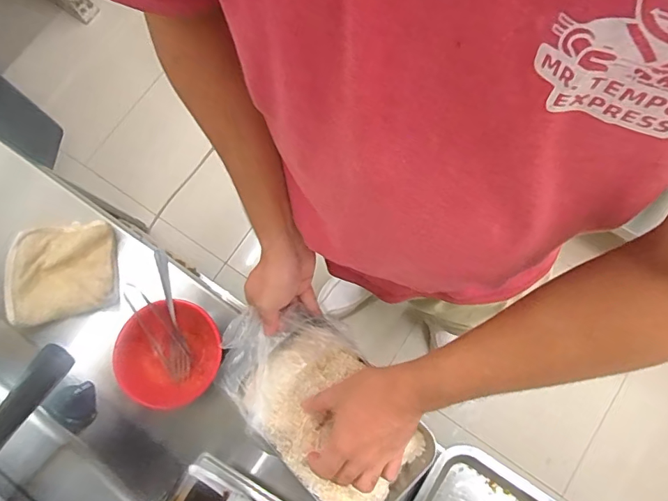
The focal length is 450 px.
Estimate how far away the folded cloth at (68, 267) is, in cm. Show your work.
Opposite edges: (4, 273), (117, 273)
Physical size ≈ 15.4 cm
Apparent size = 117 − 4 = 113 px
Depth = focal length × physical size / apparent size = 450 × 15.4 / 113 = 61.3 cm
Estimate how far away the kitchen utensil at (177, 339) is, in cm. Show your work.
Opposite edges: (163, 250), (181, 378)
Physical size ≈ 16.5 cm
Apparent size = √((181 − 163)² + (378 − 250)²) = 129 px
Depth = focal length × physical size / apparent size = 450 × 16.5 / 129 = 57.6 cm
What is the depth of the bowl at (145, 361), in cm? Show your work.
Opposite edges: (111, 357), (222, 357)
Physical size ≈ 14.0 cm
Apparent size = 222 − 111 = 111 px
Depth = focal length × physical size / apparent size = 450 × 14.0 / 111 = 56.8 cm
